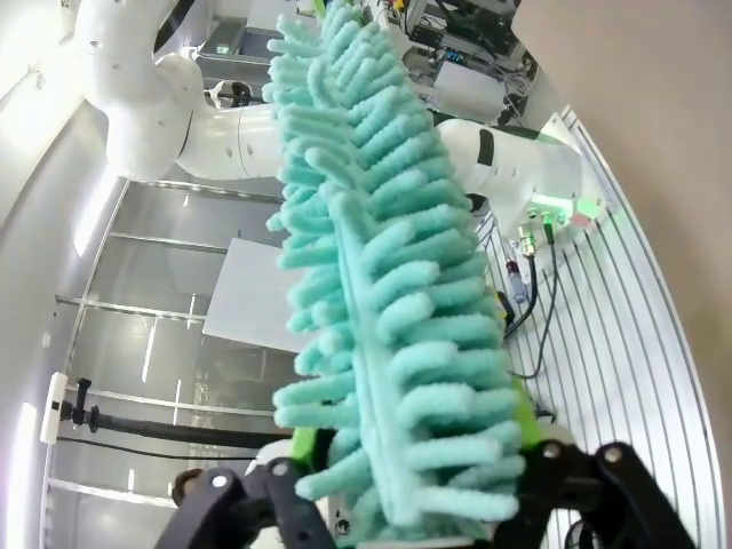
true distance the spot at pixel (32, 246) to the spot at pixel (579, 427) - 2.73 m
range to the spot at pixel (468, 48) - 1.75 m
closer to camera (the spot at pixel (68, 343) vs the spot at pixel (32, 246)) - The spot at pixel (32, 246)
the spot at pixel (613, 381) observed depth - 0.50 m
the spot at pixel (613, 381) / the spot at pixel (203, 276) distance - 2.82 m
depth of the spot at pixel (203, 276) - 2.85 m
